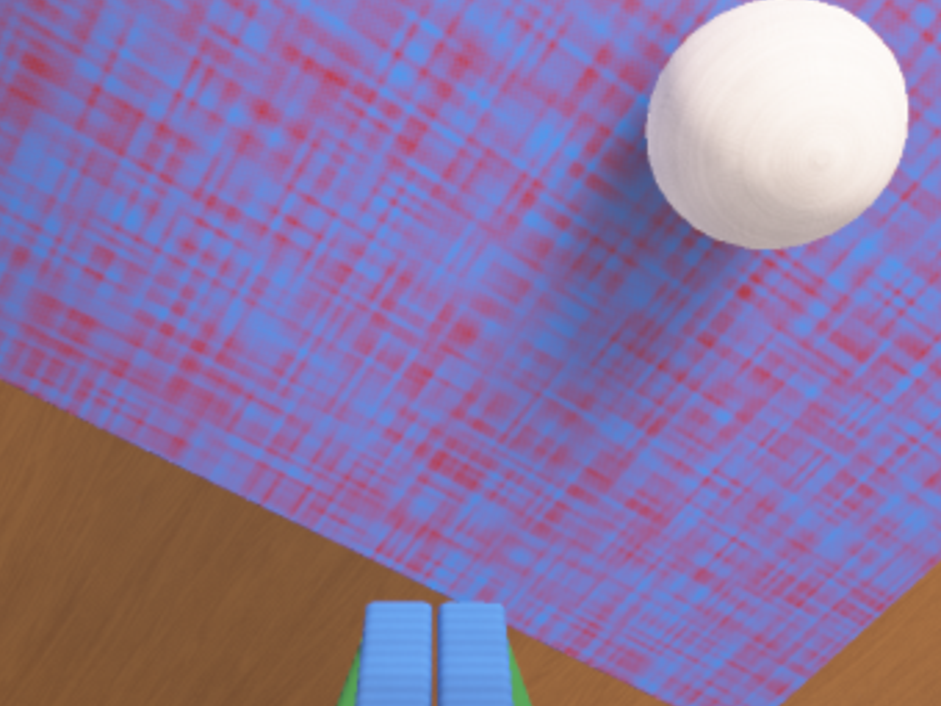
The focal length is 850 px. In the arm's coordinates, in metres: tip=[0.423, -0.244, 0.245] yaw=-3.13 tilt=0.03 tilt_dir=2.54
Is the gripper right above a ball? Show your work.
Ball: at (776, 123)
Spot straight below the gripper: (427, 267)
Offset right in the picture: about 0.078 m
Offset up in the picture: about 0.059 m
Picture right, in the arm's axes = (cos(yaw), sin(yaw)) = (cos(-3.13), sin(-3.13)) = (-1.000, -0.012)
Picture up, in the arm's axes = (-sin(yaw), cos(yaw)) = (0.012, -1.000)
Move = offset right * picture right + offset up * picture up = 0.078 * (-1.000, -0.012) + 0.059 * (0.012, -1.000) = (-0.077, -0.060) m
Goal = tip + move = (0.423, -0.244) + (-0.077, -0.060) = (0.346, -0.304) m
Distance to move = sqrt((-0.077)^2 + (-0.060)^2) = 0.098 m
Lined up (within 0.02 m)? 0.098 >= 0.02, so no
